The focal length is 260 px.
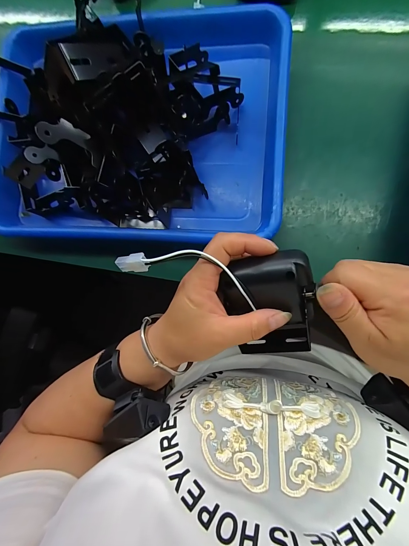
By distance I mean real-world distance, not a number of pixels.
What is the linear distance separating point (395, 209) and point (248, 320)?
204 mm

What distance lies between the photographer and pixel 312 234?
268mm

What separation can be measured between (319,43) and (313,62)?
0.101 ft

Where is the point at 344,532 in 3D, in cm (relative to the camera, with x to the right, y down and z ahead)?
(8.8, 16.3, 14.7)

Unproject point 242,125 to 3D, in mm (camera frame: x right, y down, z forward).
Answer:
(44, -159, 291)

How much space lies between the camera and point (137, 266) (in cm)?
18.4

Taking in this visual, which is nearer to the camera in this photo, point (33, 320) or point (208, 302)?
point (208, 302)

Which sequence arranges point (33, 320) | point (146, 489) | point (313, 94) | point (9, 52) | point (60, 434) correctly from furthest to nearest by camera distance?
point (33, 320)
point (9, 52)
point (313, 94)
point (60, 434)
point (146, 489)

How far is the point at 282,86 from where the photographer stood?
0.867ft

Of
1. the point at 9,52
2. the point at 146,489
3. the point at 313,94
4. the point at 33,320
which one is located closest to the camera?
the point at 146,489

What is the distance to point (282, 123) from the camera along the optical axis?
261mm

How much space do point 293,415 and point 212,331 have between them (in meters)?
0.10

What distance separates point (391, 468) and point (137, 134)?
0.35 meters

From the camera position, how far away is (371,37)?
283 mm

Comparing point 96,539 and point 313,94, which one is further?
point 313,94

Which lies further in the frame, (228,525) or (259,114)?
(259,114)

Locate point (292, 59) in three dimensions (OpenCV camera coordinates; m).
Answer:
(0.099, -0.232, 0.291)

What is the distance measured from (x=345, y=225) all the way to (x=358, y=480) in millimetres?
221

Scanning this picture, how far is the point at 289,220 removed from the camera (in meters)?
0.28

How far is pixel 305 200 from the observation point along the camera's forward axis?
27.4cm

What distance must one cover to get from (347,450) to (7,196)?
42.4 cm

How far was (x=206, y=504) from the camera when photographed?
5.98 inches

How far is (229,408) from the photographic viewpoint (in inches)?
8.05
